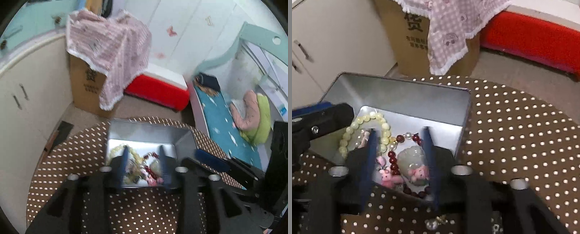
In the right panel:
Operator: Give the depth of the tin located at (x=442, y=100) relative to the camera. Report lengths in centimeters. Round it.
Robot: 18cm.
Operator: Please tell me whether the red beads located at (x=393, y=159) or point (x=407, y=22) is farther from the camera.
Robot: Point (x=407, y=22).
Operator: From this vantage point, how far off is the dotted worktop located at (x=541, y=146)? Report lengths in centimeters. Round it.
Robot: 19cm.
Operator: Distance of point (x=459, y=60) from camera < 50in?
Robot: Yes.
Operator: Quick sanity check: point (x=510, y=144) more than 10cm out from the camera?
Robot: Yes.
